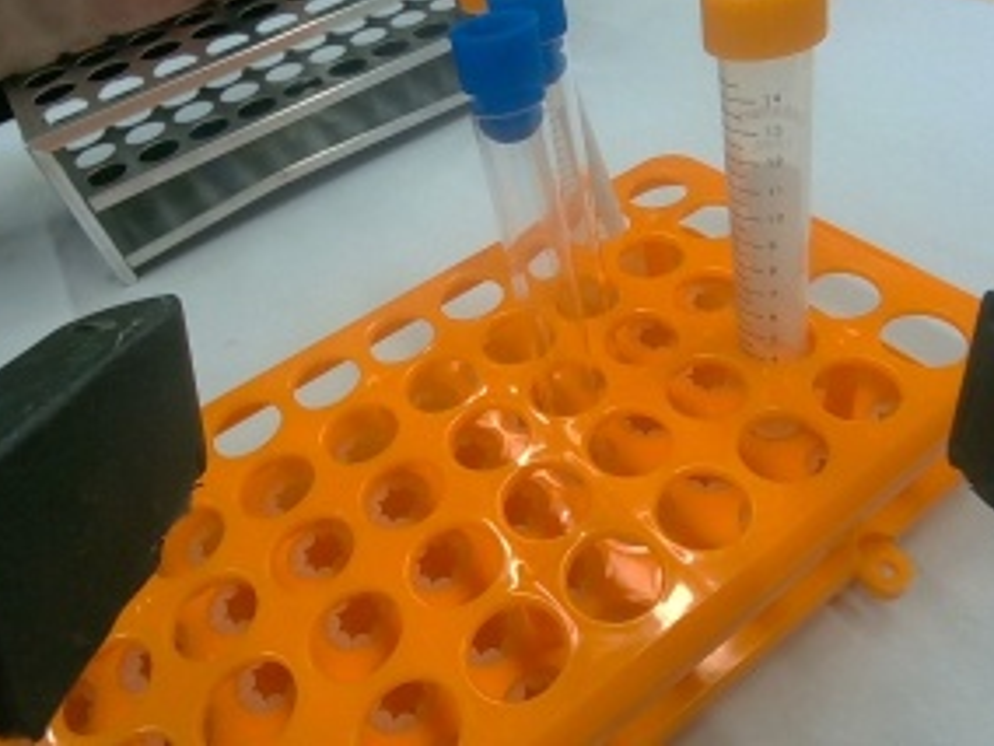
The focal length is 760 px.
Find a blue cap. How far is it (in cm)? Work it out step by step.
Pixel: (491, 40)
Opposite edges: (490, 16), (517, 139)
Span in the image = √((517 − 490)² + (139 − 16)²) = 126 px
Physical span ≈ 2.2 cm
Depth = focal length × physical span / span in the image = 760 × 2.2 / 126 = 13.3 cm
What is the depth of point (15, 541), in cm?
6.1
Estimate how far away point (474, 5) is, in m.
0.169
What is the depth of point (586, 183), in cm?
20.1
